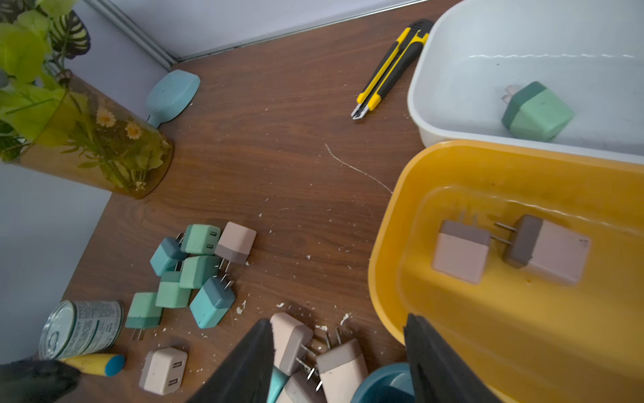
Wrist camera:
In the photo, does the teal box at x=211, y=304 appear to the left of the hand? yep
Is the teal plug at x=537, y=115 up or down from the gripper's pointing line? up
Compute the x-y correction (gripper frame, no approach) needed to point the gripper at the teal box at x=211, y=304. left 15.9 cm, down 15.4 cm
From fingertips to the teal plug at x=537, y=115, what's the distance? 25.3 cm
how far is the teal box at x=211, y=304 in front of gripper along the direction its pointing 14.4 cm
